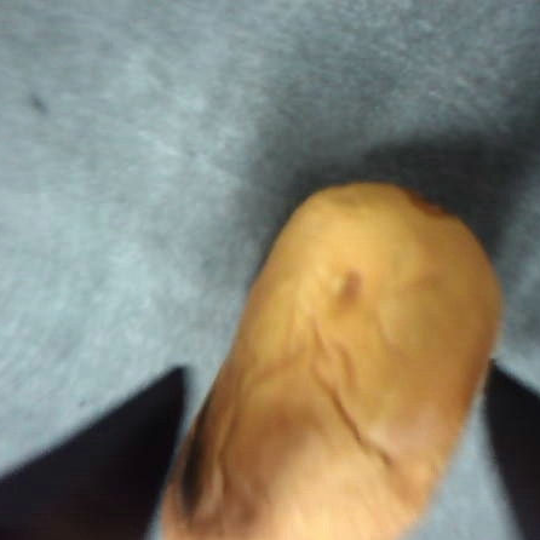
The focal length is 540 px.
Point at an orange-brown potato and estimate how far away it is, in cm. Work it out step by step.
Location: (323, 438)
Edge pixels: (235, 343), (456, 440)
Size in pixels = √((456 − 235)² + (440 − 343)²) = 241 px
Real size ≈ 4.1 cm
Distance = focal length × real size / size in pixels = 540 × 4.1 / 241 = 9.2 cm
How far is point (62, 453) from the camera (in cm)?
8.4
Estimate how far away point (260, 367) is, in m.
0.09
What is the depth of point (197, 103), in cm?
12.9
